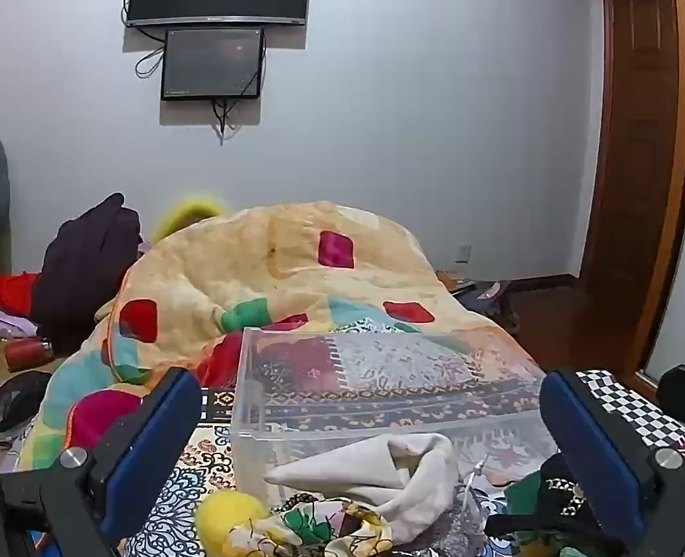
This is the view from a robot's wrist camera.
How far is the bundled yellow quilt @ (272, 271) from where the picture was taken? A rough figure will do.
86cm
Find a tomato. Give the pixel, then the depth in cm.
The camera can't see the tomato from here.
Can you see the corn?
no
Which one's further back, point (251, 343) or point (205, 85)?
point (205, 85)
